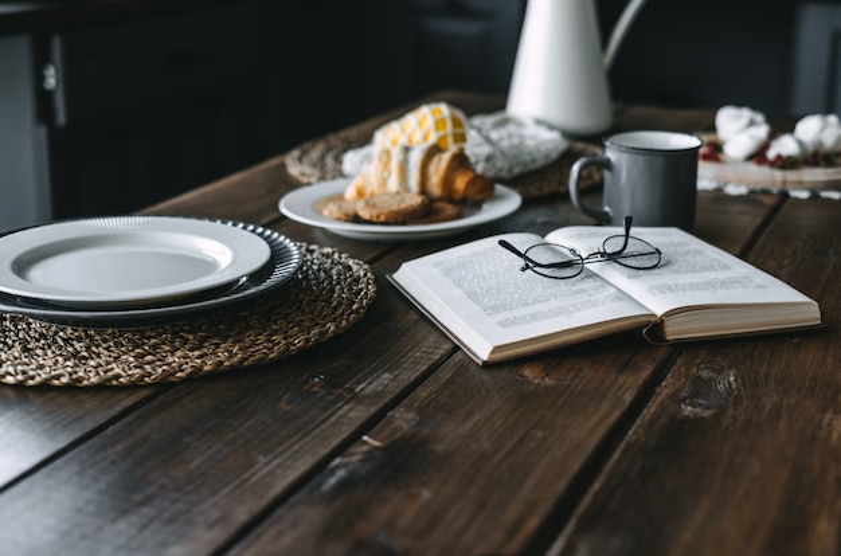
Actual length of the white dinner plate at (x=355, y=230), please. Tell me briefly.
Answer:
About 18.5 centimetres, I think.
ok so the round woven mat at (x=524, y=184) and the open book, which one is further away from the camera in this shot
Answer in a sentence.
Answer:
My answer is the round woven mat.
Figure out the length of the open book. Tell me briefly.
Answer:
close to 28.2 centimetres
